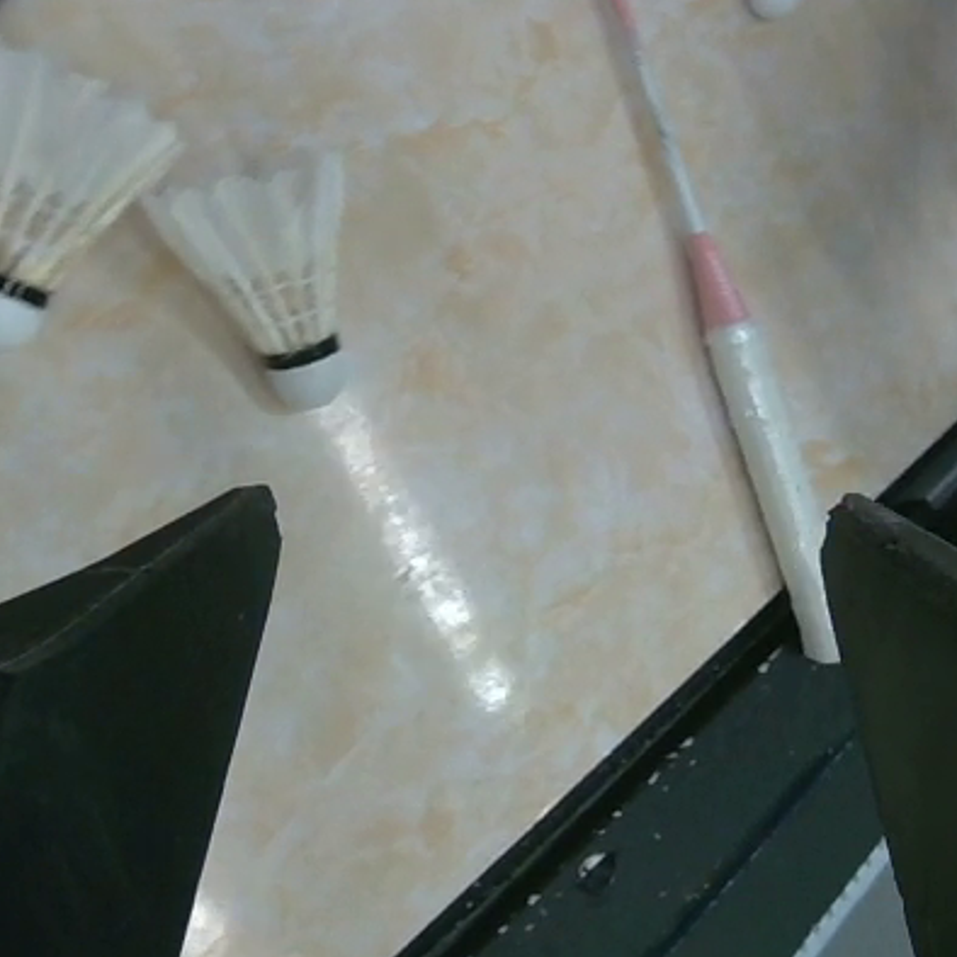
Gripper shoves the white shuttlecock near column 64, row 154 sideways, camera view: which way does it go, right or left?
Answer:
left
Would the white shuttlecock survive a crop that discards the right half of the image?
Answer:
yes
